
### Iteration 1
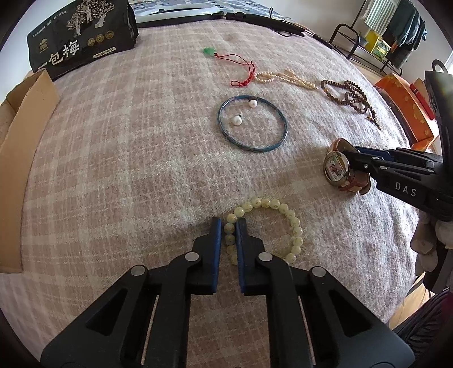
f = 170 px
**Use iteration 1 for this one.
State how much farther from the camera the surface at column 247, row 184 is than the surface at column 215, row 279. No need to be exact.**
Approx. 7 centimeters


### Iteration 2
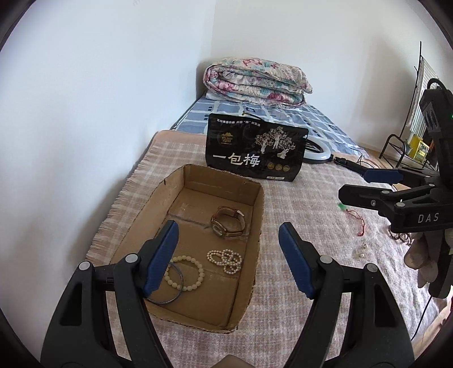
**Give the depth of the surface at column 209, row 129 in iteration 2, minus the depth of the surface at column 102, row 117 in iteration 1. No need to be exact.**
24 centimeters

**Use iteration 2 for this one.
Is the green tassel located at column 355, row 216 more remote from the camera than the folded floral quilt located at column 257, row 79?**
No

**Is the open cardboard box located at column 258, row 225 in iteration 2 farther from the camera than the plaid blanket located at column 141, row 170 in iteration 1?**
Yes

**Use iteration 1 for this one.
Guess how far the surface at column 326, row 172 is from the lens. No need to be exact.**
Approx. 15 centimeters

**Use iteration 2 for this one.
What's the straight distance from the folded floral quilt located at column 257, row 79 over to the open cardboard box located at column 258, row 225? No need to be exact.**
Approx. 105 centimeters

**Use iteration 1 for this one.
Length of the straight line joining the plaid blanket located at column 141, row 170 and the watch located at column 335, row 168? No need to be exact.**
Approx. 17 centimeters

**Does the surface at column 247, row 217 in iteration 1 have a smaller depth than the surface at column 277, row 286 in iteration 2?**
Yes

